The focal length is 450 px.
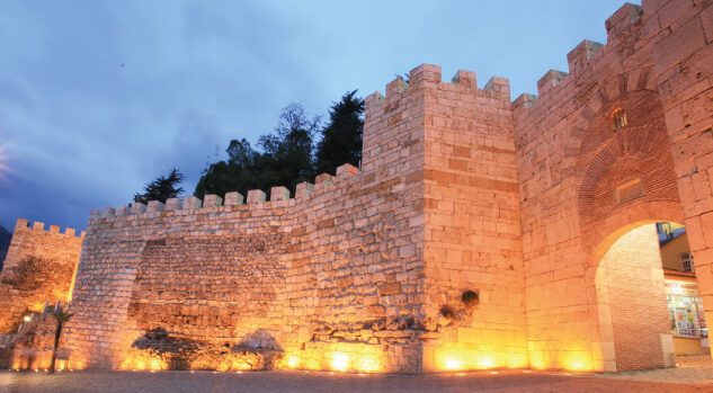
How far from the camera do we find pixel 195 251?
10453mm

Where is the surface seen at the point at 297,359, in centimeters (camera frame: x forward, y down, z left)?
(806, 290, 104)

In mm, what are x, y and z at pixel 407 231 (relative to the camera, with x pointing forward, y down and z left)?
(7262, 558, -810)

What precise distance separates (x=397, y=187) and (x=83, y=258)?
930 cm

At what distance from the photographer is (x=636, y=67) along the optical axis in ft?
19.3

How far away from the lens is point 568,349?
6.27 m

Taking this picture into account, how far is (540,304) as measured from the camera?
22.6 feet

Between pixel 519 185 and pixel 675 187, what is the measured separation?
2792 millimetres

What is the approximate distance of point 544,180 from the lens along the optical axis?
7.24 metres

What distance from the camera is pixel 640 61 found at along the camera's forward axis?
5.85m

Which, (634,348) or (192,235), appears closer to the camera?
(634,348)

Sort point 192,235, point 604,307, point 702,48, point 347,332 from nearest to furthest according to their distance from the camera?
1. point 702,48
2. point 604,307
3. point 347,332
4. point 192,235

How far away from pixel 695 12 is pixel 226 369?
27.5 ft

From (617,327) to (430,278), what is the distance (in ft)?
8.44

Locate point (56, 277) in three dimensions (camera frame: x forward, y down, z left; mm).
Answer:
(17453, 3114, 11503)

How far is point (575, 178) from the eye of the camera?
6.65 m

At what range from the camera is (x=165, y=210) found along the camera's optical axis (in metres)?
11.4

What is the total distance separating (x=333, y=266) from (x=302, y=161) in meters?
9.83

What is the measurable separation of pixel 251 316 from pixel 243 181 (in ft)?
26.8

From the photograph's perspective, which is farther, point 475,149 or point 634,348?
point 475,149

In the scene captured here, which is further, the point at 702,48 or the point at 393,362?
the point at 393,362

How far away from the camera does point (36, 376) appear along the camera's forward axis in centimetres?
823

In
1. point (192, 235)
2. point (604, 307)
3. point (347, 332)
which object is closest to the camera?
point (604, 307)
